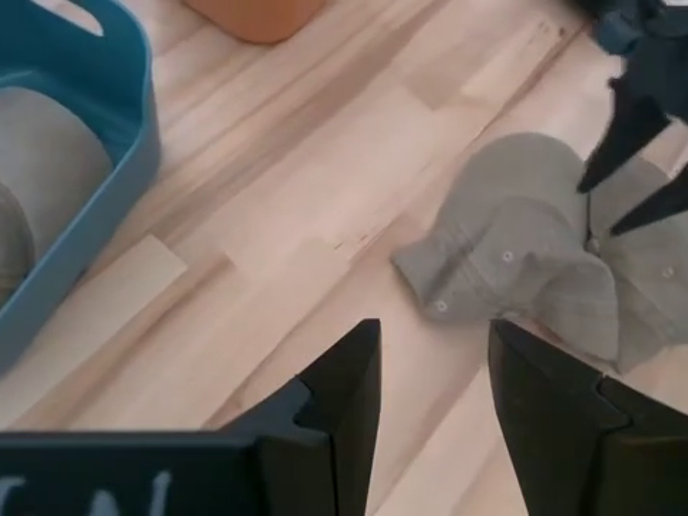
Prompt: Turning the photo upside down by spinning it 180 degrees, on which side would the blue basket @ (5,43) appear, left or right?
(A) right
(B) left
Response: A

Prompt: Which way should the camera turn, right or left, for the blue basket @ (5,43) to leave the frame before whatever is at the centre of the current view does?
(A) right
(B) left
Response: A

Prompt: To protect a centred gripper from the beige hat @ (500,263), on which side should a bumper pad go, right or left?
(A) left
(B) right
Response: B

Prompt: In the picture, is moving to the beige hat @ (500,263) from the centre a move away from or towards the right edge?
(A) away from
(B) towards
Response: B

